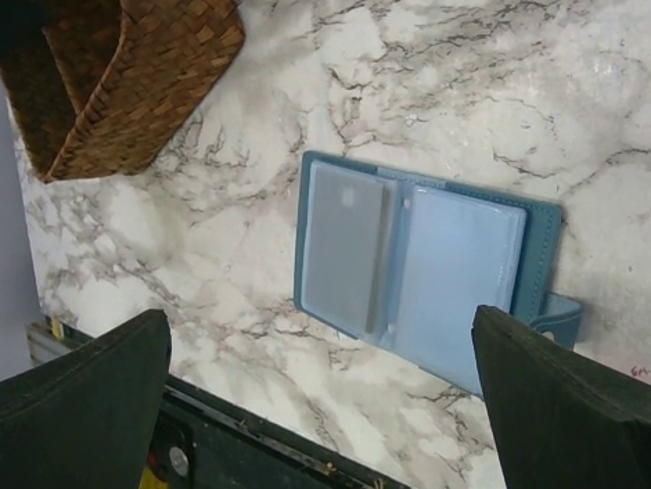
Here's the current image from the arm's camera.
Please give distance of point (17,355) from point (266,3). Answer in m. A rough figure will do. 0.64 m.
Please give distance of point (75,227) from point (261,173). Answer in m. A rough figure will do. 0.32 m.
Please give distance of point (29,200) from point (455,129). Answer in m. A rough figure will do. 0.58 m.
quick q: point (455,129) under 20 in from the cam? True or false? True.
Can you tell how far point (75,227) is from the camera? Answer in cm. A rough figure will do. 59 cm.
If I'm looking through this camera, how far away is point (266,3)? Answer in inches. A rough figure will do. 13 in.
